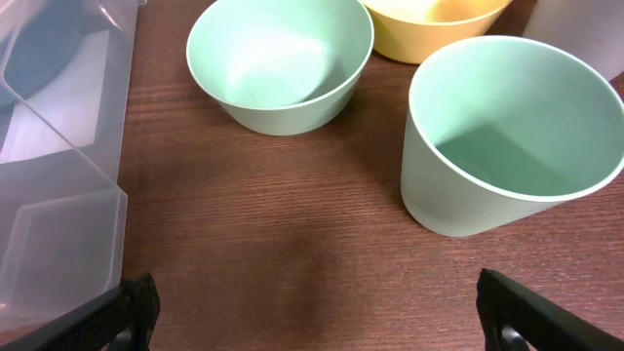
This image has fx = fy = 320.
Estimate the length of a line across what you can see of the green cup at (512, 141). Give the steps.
Actual span ≈ 7.7 cm
Endpoints: (512, 37), (512, 220)
Apparent span = 220 - 37 = 183 px
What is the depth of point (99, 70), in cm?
23.3
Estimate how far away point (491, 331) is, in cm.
8.6
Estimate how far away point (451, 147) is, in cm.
19.3
